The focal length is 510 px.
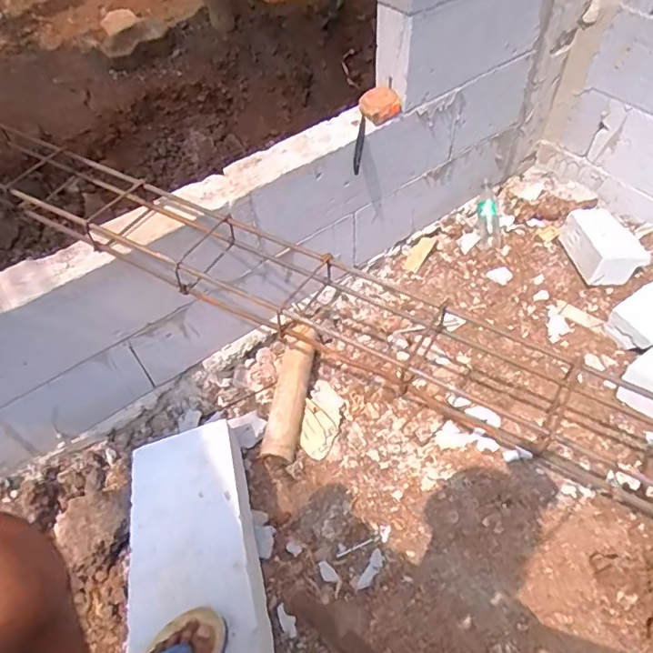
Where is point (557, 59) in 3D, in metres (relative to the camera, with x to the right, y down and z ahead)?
(0.645, -0.743, 1.419)

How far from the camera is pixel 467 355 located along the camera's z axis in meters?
1.256

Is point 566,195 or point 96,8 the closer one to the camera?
point 566,195

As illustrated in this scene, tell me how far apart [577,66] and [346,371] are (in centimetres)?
107.5

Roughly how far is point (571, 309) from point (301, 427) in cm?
75.6

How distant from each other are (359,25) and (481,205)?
0.709 metres

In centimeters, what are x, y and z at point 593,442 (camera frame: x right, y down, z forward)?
(54.6, 23.7, 104.3)

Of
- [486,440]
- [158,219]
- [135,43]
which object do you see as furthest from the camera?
[135,43]

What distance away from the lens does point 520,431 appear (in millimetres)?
1068

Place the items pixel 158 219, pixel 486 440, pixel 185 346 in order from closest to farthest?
pixel 158 219
pixel 486 440
pixel 185 346

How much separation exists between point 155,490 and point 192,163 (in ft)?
3.200

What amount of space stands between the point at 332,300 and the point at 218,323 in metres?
0.348

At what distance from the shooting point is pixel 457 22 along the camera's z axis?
1.099 metres

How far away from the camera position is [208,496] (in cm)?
91.8

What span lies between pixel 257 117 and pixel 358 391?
0.901m

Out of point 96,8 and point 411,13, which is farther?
point 96,8

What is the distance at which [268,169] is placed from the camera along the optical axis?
1052 mm

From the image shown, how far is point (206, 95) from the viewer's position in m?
1.496

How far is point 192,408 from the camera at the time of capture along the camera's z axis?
124.0cm

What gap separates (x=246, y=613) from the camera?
767mm

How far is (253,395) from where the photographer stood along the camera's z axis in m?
1.250

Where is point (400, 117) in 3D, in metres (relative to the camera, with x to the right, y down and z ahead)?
(0.167, -0.470, 1.149)

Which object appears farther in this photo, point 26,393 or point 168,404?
point 168,404
